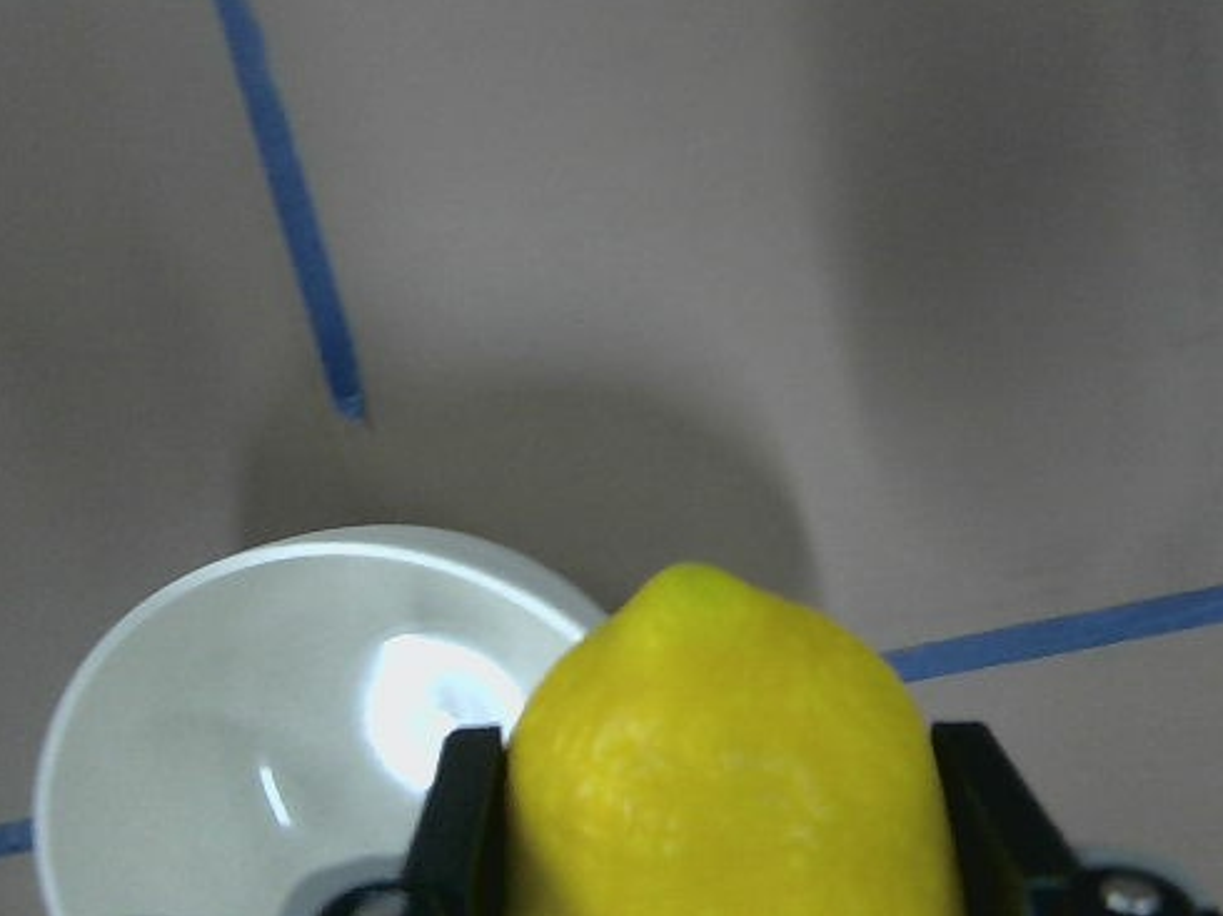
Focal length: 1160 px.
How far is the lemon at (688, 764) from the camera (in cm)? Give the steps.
Physical size ≈ 5.3 cm
Edges: (510, 764), (934, 764)
Size in pixels = 934 − 510 = 424 px
Depth = focal length × physical size ÷ size in pixels = 1160 × 5.3 ÷ 424 = 14.5 cm
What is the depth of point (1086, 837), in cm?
30.8
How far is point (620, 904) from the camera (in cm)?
13.3
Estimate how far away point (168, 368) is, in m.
0.309
